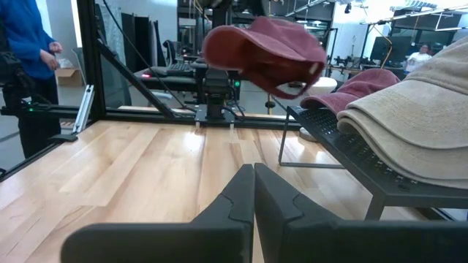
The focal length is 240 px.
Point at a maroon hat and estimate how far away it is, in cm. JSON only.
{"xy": [273, 66], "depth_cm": 38.8}
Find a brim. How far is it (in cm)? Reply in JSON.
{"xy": [420, 110], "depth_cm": 26.0}
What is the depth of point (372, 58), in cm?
403.4
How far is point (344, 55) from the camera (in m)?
4.148
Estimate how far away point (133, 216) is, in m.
0.348
